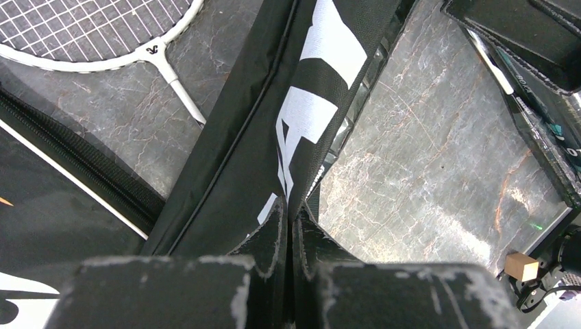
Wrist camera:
Which is farther away in this picture, point [249, 91] or point [442, 84]? Answer in a sentence.
It's point [442, 84].

need distance point [238, 112] to point [33, 308]
Tell me briefly.
Approximately 21.4 cm.

Under 49 cm from the camera, point [33, 308]? Return a boolean.
True

What depth would a depth sensor at the camera report for point [246, 206]? Answer in a sentence.
It's 20.2 cm away.

What's the spatial distance between point [249, 91] and point [216, 192]? Answer in a sentence.
I get 7.8 cm.

Work out how far point [238, 112] is from the camera's viewpoint. Answer in a sentence.
The depth is 22.0 cm.

What's the z-distance of point [216, 192] from the camera? Tell me briefly.
Approximately 21.8 cm.

How far would I have to move to get from point [442, 84] to point [246, 206] in a straight line? Tell me briefly.
Best guess: 24.4 cm.

